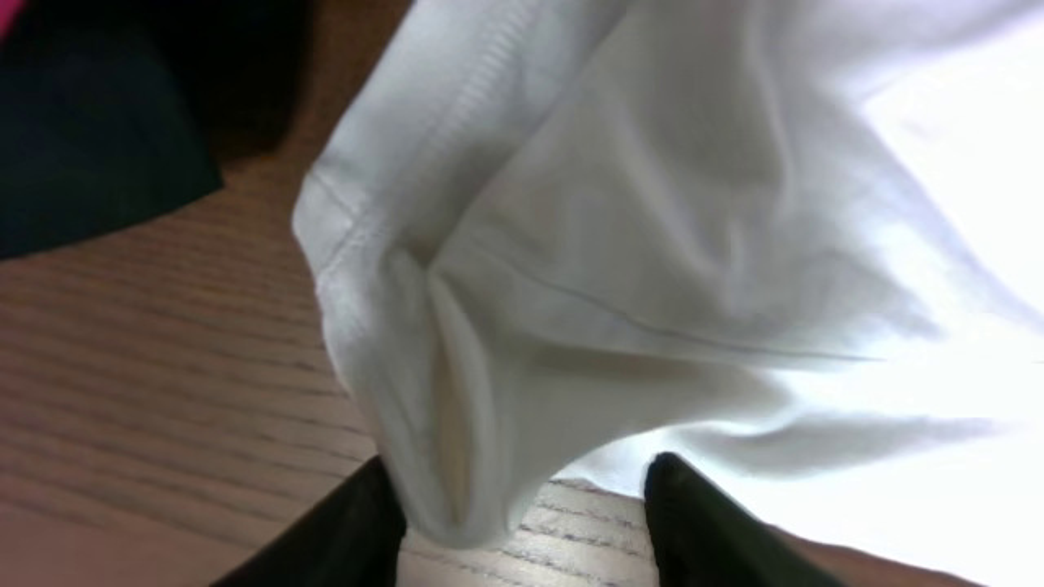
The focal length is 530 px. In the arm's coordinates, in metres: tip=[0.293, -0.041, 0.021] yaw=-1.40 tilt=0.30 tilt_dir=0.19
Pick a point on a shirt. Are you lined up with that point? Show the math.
Shirt: pixel (449, 441)
Where the gripper would land: (521, 432)
Error right in the image ~ -0.015 m
Error up in the image ~ 0.000 m
Image right, in the arm's axes = (cos(yaw), sin(yaw)) = (cos(-1.40), sin(-1.40)) = (0.170, -0.985)
Image up, in the arm's axes = (-sin(yaw), cos(yaw)) = (0.985, 0.170)
Move = error right * image right + error up * image up = -0.015 * (0.170, -0.985) + 0.000 * (0.985, 0.170) = (-0.003, 0.015) m
Target = tip + move = (0.293, -0.041) + (-0.003, 0.015) = (0.290, -0.026) m
Distance to move = sqrt((-0.003)**2 + 0.015**2) = 0.015 m
Lined up (within 0.02 m)? 0.015 < 0.02, so yes
